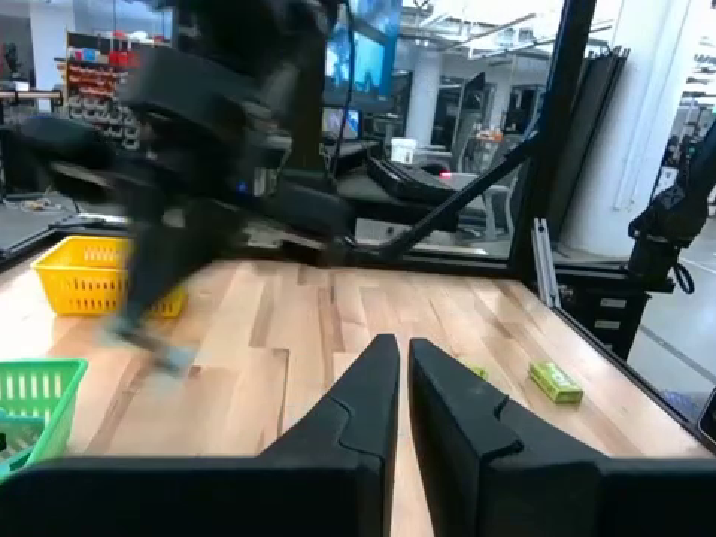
**Between pixel (434, 88) and pixel (597, 330), what's closest to the camera?**
pixel (597, 330)

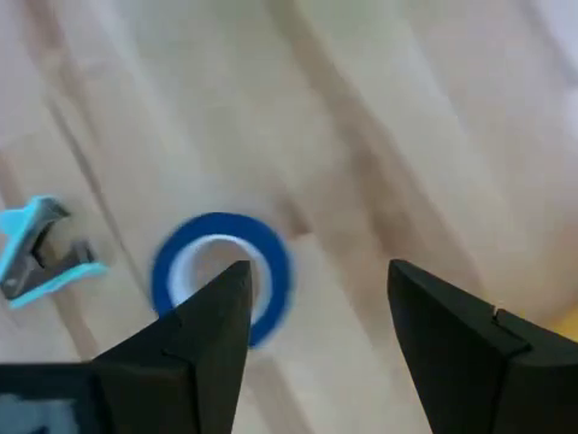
**Between pixel (573, 270) and pixel (547, 351), what's closest to the camera?**
pixel (547, 351)

